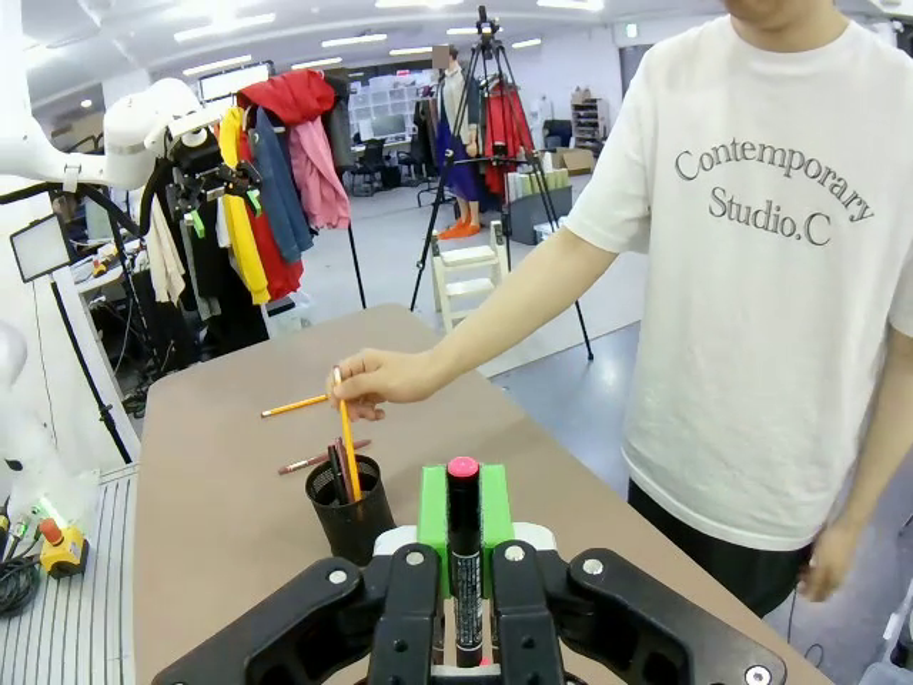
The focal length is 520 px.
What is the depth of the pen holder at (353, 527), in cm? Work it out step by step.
Real size ≈ 7.5 cm
Edges: (319, 521), (387, 503)
Apparent size = √((387 − 319)² + (521 − 503)²) = 70 px
Distance from the camera = focal length × real size / apparent size = 520 × 7.5 / 70 = 55.7 cm
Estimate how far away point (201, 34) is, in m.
3.970
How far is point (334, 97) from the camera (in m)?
1.931
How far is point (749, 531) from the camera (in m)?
0.542
